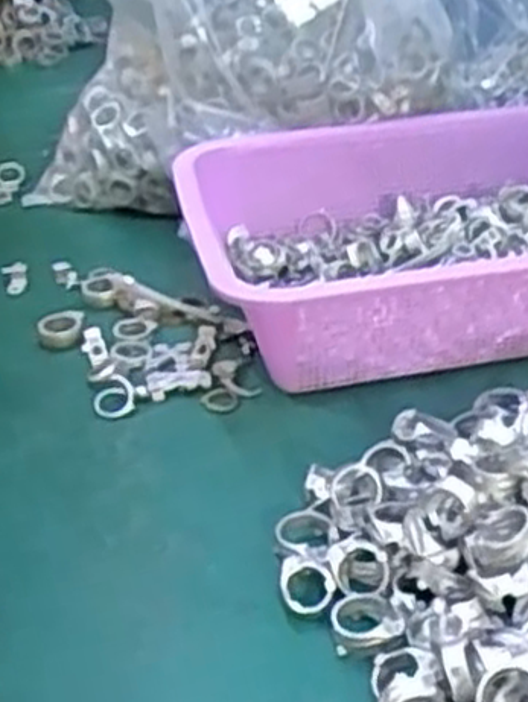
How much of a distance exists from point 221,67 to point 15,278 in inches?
8.07

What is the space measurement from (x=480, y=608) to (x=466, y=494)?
5.0cm

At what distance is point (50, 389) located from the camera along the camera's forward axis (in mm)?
607

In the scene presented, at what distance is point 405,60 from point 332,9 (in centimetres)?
6.2

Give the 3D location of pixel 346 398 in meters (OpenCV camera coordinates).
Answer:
(0.045, 0.026, 0.587)

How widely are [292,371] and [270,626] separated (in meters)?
0.164

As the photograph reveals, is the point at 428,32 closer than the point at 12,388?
No

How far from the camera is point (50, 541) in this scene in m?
0.496

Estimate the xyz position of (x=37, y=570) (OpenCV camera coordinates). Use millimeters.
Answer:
(-100, 98, 481)

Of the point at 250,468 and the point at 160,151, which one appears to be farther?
the point at 160,151

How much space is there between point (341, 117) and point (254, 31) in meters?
0.103

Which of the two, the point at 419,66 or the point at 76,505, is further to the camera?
the point at 419,66

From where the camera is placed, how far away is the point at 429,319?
59.4 cm

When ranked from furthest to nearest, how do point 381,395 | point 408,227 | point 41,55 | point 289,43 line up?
point 41,55 → point 289,43 → point 408,227 → point 381,395

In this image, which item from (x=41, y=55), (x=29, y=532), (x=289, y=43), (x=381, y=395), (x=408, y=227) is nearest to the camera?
(x=29, y=532)

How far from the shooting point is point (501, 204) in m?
0.675

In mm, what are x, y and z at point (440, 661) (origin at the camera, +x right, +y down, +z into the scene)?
(64, 113, 385)

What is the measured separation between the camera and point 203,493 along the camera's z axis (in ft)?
1.715

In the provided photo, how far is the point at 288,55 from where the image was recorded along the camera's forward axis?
2.524 ft

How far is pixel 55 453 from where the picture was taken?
0.559m

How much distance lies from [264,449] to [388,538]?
0.383 ft

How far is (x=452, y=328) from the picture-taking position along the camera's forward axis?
594 millimetres

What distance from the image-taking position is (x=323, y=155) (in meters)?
0.713
